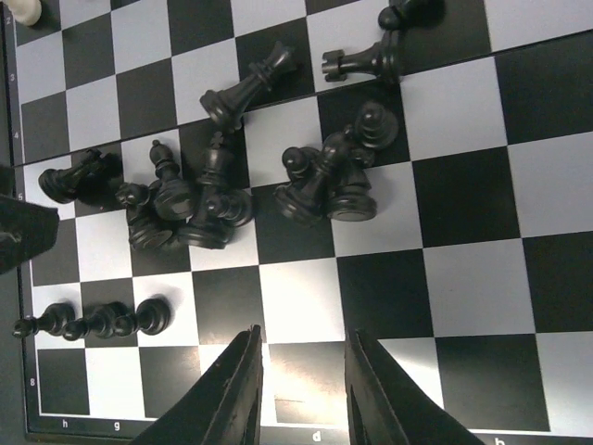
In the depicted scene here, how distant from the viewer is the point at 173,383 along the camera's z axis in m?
0.157

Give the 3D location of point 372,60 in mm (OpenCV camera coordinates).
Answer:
(27, -56, 123)

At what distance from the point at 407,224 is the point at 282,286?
0.053 metres

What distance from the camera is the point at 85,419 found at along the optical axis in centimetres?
17.1

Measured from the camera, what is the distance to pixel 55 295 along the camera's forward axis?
0.587ft

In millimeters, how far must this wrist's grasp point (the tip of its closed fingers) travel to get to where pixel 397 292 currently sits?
51

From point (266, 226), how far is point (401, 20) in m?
0.090

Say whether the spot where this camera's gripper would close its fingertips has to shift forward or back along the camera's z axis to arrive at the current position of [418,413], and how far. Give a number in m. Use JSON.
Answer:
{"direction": "back", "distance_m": 0.041}

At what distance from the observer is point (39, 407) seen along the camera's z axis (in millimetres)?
181

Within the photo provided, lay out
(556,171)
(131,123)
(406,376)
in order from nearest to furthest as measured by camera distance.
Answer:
(406,376), (556,171), (131,123)

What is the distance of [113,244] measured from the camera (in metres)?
0.169

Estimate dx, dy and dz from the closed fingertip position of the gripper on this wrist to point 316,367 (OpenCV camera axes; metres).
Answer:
(0.006, 0.022, 0.043)

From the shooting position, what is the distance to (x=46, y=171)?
164 millimetres

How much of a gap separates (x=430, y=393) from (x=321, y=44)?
136 millimetres

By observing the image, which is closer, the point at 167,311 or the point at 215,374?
the point at 215,374

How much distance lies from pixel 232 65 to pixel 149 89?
0.137ft

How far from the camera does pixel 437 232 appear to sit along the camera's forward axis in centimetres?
12.7

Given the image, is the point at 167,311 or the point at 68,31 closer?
the point at 167,311

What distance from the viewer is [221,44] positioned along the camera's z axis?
0.154m

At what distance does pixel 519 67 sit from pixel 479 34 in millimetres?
18

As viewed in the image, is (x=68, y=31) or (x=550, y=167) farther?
(x=68, y=31)

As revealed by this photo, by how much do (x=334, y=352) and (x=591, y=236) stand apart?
94 mm

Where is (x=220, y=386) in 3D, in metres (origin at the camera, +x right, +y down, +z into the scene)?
(-0.013, 0.029, 0.063)

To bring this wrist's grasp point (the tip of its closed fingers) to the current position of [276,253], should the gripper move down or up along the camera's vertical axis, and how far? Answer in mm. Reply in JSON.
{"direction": "up", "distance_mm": 21}

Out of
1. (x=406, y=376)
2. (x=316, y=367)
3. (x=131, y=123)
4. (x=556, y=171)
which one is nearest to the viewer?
(x=406, y=376)

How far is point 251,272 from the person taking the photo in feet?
0.484

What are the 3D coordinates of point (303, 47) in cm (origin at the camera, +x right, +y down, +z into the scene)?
(0.4, -7.0, 14.3)
